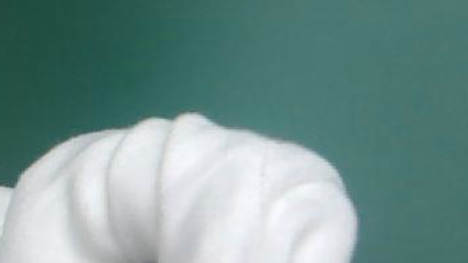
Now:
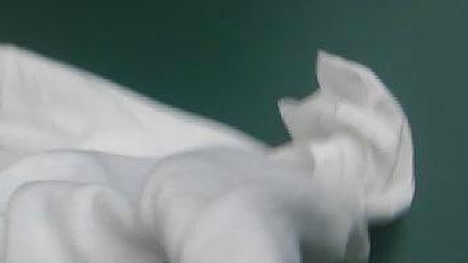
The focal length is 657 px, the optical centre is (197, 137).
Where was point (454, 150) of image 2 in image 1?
[424, 152]
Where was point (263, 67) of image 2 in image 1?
[20, 43]
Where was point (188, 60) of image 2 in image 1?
out of view
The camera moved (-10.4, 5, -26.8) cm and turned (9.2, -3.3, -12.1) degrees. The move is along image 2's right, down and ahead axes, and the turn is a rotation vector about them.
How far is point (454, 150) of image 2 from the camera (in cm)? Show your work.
In image 1: (424, 152)
Lens distortion: small
With the camera's turn undone = (424, 152) rotated by (-9.2, 3.3, 12.1) degrees = (453, 314)
Parallax in y = 314 - 150 = 164 px
Pixels from centre = 314 - 137 = 177 px
Depth = (focal length * move down - pixels from centre * move ahead) / parallax = (657 * 5 - 177 * (-26.8)) / 164 = (3285 - (-4743.6)) / 164 = 8028.6 / 164 = 49.0 cm
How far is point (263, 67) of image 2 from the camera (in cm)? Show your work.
In image 1: (20, 43)
Lens distortion: small
With the camera's turn undone = (20, 43) rotated by (-9.2, 3.3, 12.1) degrees = (74, 119)
Parallax in x = 74 - 263 = -189 px
Pixels from centre = 74 - 197 = -123 px
Depth = (focal length * move right - pixels from centre * move ahead) / parallax = (657 * (-10.4) - (-123) * (-26.8)) / (-189) = (-6832.8 - 3296.4) / (-189) = -10129.2 / (-189) = 53.6 cm
